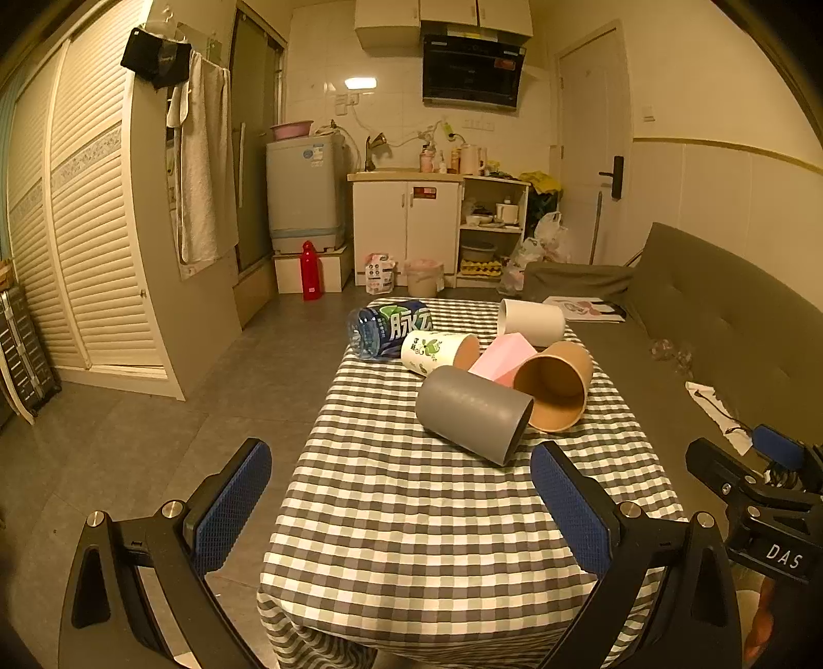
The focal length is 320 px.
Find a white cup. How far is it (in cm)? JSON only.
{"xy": [424, 351], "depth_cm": 37.2}
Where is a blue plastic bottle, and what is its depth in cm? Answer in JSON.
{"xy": [378, 331], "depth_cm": 41.0}
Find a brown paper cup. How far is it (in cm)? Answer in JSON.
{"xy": [555, 377], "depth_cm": 36.6}
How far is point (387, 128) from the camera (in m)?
1.936
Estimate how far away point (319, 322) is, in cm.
169.9
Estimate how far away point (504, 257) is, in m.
2.212
